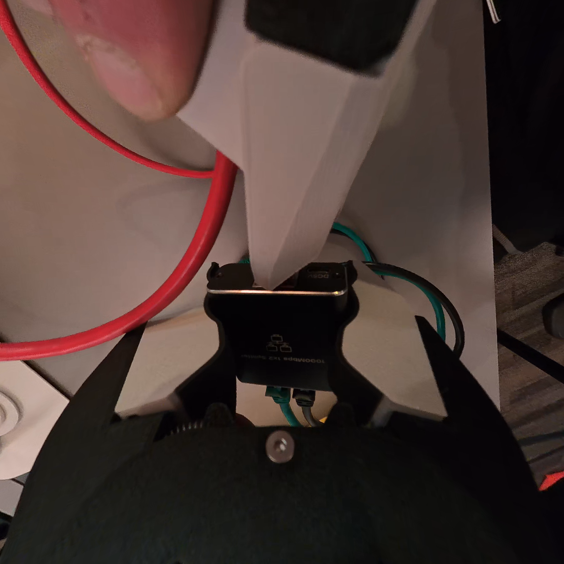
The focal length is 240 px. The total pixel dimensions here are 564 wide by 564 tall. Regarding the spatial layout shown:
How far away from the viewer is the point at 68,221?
0.21 m

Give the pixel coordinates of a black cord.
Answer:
[303, 398]

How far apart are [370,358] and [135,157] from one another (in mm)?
217

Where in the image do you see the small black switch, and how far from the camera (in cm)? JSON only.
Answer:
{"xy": [279, 332], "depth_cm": 9.1}

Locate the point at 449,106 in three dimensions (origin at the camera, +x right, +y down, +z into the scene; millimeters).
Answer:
(156, -164, 221)

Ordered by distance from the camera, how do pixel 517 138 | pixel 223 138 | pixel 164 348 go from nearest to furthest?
pixel 223 138
pixel 164 348
pixel 517 138

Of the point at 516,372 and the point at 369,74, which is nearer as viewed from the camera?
the point at 369,74

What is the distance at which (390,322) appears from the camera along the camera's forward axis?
85 mm

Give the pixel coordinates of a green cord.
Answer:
(279, 397)

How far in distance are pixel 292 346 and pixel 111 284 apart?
0.23m

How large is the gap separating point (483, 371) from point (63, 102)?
1.943 ft

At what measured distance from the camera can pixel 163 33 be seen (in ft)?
0.11

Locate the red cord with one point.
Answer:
(183, 274)

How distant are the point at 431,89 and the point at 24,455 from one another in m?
0.61

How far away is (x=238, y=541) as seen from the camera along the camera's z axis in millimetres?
38

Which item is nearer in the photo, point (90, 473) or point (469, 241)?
point (90, 473)

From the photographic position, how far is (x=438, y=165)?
9.49 inches

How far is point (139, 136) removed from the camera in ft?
0.64

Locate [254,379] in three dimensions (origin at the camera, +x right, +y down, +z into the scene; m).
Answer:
(-0.013, 0.045, 0.108)

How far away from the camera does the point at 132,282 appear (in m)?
0.24

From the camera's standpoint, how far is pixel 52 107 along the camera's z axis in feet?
0.58
